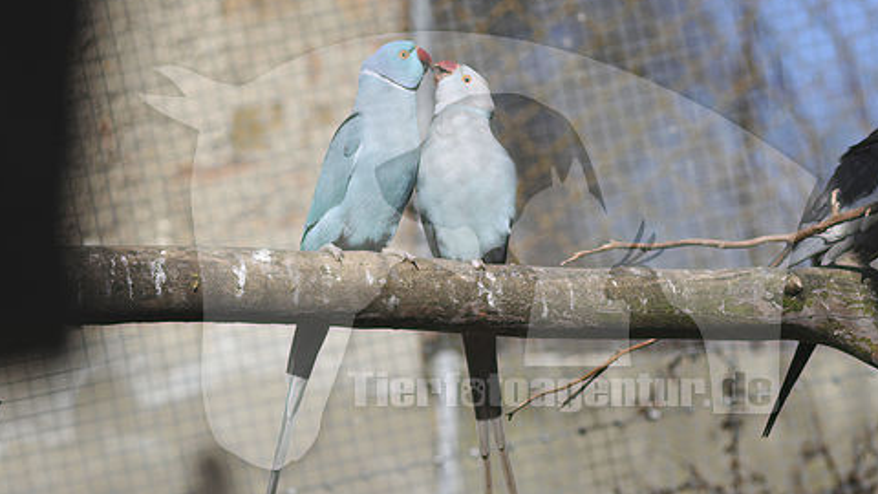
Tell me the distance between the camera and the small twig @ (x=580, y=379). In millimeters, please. 1013
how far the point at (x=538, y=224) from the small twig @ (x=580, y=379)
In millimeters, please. 126
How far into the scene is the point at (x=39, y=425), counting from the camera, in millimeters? 1191
